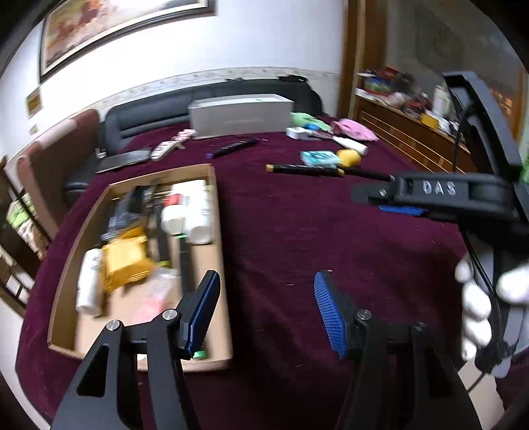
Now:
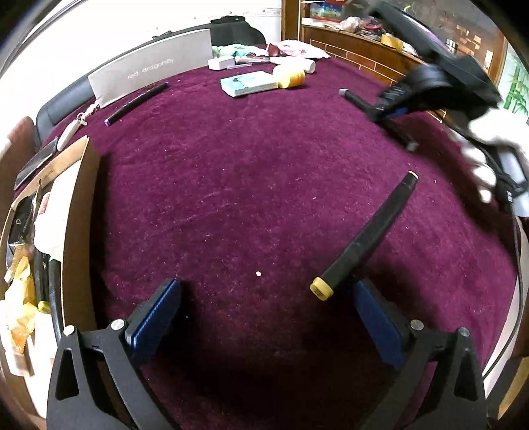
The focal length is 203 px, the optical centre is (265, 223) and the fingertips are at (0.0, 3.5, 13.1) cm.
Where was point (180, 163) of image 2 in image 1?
[282, 207]
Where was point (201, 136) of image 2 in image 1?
[293, 192]
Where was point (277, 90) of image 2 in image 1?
[340, 168]
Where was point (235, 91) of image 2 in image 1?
[313, 164]
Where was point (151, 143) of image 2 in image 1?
[256, 186]
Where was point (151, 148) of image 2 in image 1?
[257, 191]
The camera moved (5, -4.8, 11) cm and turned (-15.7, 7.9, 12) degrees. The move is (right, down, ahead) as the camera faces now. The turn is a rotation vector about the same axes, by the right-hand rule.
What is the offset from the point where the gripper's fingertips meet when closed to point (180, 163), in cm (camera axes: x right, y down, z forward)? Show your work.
Match in image 1: (282, 207)
Lens distortion: too large to triangulate
Depth ≈ 16.7 cm
Right of the camera ≈ -7.7 cm
Down from the camera ≈ -5.4 cm
Offset = (right, down, depth) − fingertips = (-7.7, -5.4, 16.7) − (0.0, 3.5, 13.1) = (-7.7, -8.9, 3.6) cm
Would closing now pinch that exact spot? no
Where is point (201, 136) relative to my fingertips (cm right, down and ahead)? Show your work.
Match in image 1: (293, 192)
Lens distortion: too large to triangulate
Depth ≈ 18.8 cm
Right of the camera ≈ -6.6 cm
Down from the camera ≈ -9.0 cm
Offset = (right, down, depth) − fingertips = (-6.6, -9.0, 18.8) − (0.0, 3.5, 13.1) = (-6.6, -12.5, 5.7) cm
Would closing now pinch that exact spot? no
